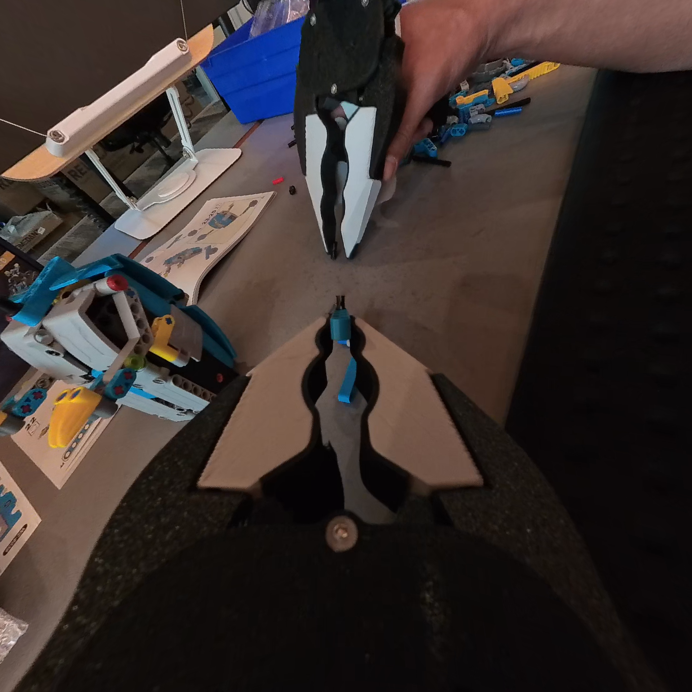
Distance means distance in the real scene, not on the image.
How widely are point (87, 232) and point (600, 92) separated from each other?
11.892 feet

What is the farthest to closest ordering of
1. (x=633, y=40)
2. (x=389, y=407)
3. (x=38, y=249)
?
(x=38, y=249), (x=633, y=40), (x=389, y=407)

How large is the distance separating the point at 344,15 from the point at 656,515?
29.6cm

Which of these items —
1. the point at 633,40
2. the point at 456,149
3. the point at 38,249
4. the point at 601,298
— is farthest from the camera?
the point at 38,249

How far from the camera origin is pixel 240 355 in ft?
0.80

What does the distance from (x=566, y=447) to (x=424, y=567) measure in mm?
107

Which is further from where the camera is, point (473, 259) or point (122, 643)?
point (473, 259)

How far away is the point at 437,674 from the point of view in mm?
38

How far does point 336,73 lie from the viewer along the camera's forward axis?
19.4 cm

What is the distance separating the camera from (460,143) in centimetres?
29.3

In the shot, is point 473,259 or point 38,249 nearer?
point 473,259

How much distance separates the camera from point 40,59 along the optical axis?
30.8cm

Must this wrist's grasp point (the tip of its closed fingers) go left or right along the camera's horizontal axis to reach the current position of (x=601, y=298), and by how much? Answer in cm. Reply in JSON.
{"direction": "right", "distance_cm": 12.9}

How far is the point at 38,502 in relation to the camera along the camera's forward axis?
0.23m

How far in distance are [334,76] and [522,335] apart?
209 mm

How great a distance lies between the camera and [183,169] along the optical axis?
0.53 m

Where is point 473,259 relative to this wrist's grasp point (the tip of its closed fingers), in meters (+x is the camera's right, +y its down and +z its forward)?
(0.094, -0.049, 0.060)

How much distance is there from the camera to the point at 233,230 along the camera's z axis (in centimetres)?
35.1

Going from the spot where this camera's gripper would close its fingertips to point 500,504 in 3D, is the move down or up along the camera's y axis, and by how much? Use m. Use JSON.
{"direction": "down", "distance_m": 0.047}

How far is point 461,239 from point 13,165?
1.541 feet

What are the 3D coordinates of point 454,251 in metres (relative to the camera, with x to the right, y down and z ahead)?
(0.083, -0.073, 0.223)

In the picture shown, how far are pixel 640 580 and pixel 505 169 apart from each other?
0.918 ft

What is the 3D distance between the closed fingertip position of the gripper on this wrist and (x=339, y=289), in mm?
97

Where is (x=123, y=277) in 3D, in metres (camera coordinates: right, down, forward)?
(-0.110, -0.034, 0.143)

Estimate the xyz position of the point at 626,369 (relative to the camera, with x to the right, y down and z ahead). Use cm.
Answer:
(12.3, 1.0, 12.7)

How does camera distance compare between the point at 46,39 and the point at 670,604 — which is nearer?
the point at 670,604

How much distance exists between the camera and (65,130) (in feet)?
1.03
